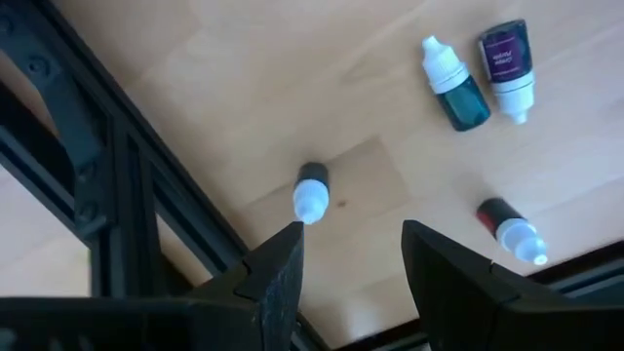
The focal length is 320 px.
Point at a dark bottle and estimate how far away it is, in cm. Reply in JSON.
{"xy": [451, 82], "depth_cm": 16.2}
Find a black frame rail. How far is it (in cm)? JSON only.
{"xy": [104, 175], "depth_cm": 14.1}
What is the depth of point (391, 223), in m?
0.217
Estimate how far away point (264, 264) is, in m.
0.072
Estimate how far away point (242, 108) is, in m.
0.183
